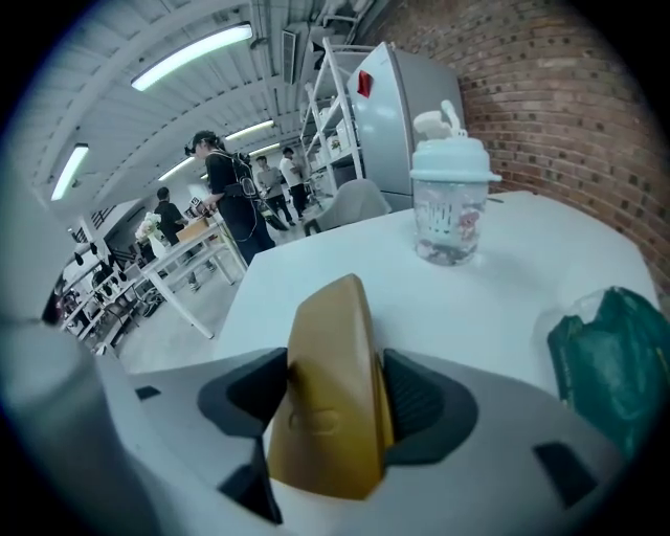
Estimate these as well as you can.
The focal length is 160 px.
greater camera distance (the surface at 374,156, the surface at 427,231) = surface at 374,156
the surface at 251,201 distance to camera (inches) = 46
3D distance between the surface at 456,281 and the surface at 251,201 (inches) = 57
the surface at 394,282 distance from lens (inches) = 8
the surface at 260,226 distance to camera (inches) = 52
